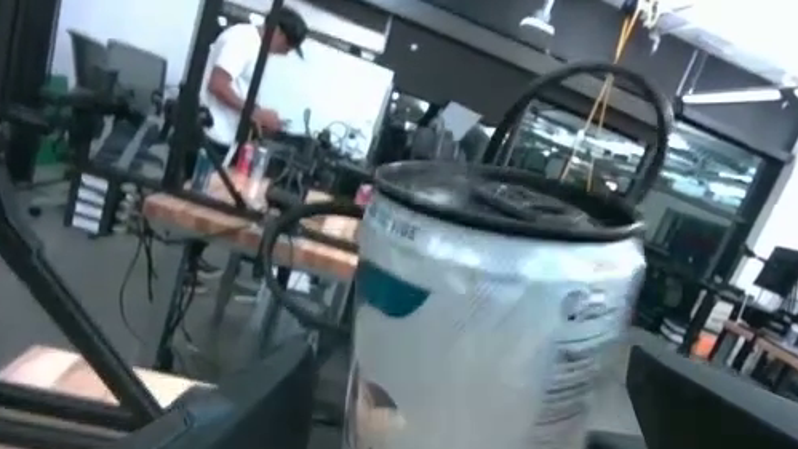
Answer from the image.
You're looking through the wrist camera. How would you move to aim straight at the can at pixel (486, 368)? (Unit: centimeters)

left 0.1 cm; up 0.6 cm

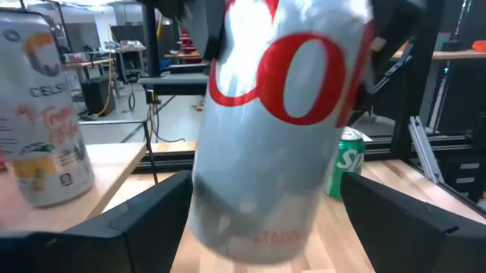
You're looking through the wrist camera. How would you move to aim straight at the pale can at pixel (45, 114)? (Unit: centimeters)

left 16.5 cm; up 0.9 cm

